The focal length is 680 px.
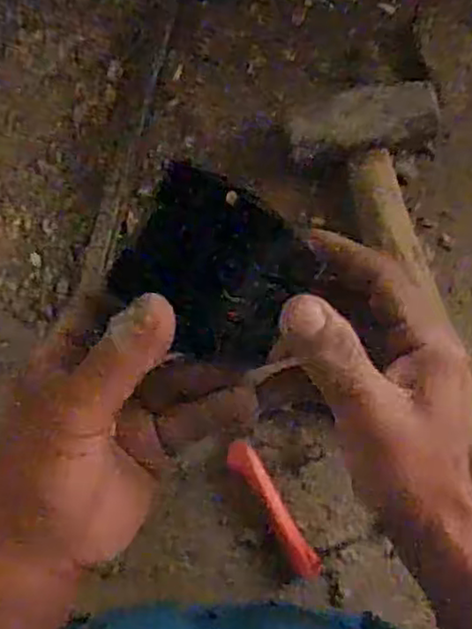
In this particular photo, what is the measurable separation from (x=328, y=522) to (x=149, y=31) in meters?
0.343

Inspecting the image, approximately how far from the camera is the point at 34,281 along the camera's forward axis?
0.461m

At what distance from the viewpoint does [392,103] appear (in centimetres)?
42.5

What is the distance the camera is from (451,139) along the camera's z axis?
1.501 ft

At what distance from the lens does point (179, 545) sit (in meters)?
0.443

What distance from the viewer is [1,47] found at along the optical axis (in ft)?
1.566

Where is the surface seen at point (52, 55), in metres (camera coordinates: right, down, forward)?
(-0.117, -0.166, 0.474)

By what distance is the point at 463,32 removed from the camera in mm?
457

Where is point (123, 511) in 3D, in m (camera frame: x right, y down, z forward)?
(-0.051, 0.093, 0.321)

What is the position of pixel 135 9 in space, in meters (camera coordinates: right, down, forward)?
(-0.062, -0.196, 0.469)

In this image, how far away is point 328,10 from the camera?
468 mm

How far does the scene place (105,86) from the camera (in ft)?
1.544

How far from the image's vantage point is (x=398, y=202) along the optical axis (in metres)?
0.434
